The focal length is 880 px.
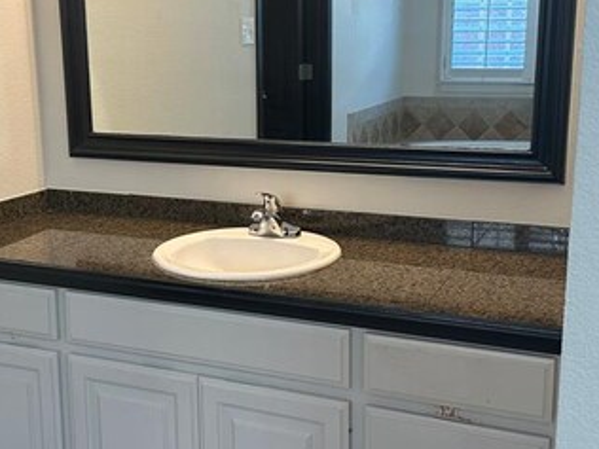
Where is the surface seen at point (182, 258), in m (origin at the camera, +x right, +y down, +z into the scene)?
(-0.29, 0.08, 2.16)

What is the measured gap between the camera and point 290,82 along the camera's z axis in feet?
7.51

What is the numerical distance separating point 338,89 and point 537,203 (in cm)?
56

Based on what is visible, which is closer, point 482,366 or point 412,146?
point 482,366

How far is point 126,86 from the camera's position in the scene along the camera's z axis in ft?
8.04

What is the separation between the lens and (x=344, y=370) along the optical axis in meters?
1.81

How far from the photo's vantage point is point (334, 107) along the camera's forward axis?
88.1 inches

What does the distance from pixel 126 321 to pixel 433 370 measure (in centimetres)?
71

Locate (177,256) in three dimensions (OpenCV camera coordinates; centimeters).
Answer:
(-30, 8, 213)

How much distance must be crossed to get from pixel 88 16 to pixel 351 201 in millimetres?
916

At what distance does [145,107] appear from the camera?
8.00 feet

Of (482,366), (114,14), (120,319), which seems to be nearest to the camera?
(482,366)

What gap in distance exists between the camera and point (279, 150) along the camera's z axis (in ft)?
7.54

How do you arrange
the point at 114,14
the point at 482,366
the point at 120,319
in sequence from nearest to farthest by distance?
the point at 482,366 < the point at 120,319 < the point at 114,14

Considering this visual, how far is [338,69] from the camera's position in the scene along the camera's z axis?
2219 mm

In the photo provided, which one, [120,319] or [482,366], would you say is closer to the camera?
[482,366]

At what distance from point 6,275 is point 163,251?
39 centimetres

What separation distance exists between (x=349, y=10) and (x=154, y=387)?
3.38 feet

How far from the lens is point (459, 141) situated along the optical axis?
2.11 meters

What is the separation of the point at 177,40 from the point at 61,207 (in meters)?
0.62

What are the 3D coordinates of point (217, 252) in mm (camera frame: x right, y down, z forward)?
(-213, 72, 2239)

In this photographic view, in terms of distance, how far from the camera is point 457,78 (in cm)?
208
